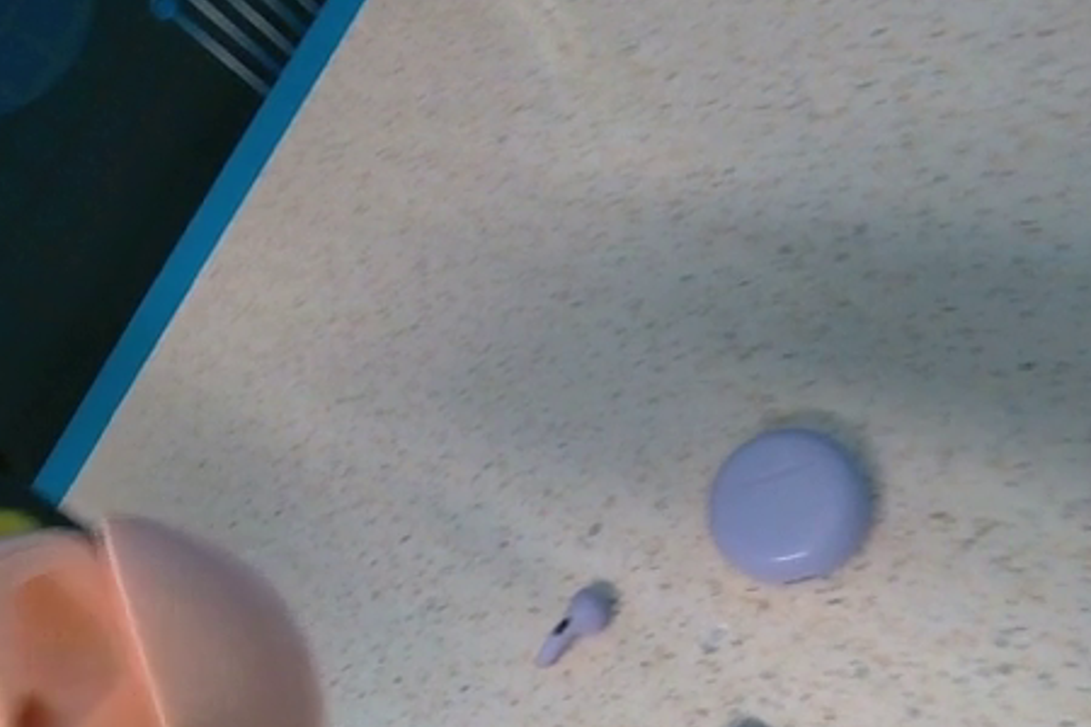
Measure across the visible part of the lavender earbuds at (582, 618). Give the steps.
Physical span ~ 3.6 cm
Edges: (548, 665), (609, 584)
Span in the image = sqrt((609 - 548)**2 + (665 - 584)**2) = 101 px
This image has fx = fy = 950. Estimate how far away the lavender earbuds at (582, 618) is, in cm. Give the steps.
Depth = focal length * physical span / span in the image = 950 * 3.6 / 101 = 33.9 cm
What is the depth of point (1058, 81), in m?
0.310
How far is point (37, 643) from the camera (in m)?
0.099
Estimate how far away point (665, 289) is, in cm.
37.9
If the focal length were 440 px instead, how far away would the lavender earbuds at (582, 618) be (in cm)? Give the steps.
Depth = focal length * physical span / span in the image = 440 * 3.6 / 101 = 15.7 cm
